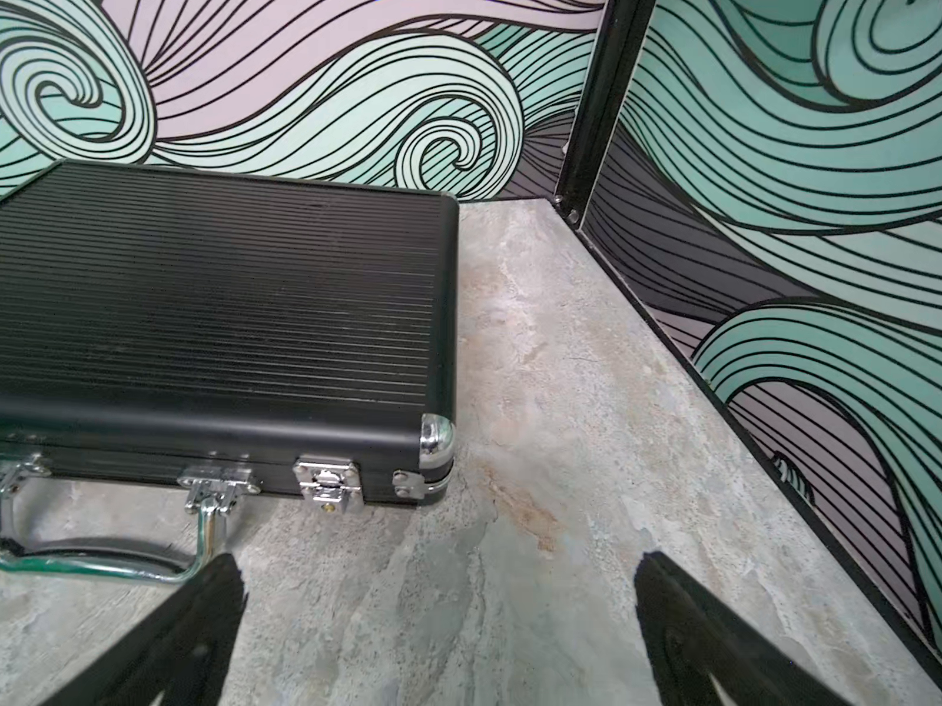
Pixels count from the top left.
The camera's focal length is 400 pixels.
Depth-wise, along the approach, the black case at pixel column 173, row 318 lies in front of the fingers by 12cm.
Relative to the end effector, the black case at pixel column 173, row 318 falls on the left.
